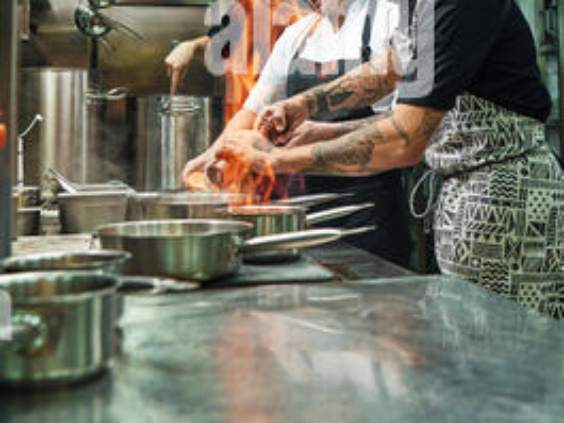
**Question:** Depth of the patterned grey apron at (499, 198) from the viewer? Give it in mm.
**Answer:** approximately 2326 millimeters

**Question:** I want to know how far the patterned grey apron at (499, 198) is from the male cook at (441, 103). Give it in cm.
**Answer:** approximately 24.1 centimeters

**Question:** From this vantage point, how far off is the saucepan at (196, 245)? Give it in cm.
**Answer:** approximately 176.3 centimeters

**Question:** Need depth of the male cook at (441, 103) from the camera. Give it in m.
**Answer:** approximately 2.255 meters

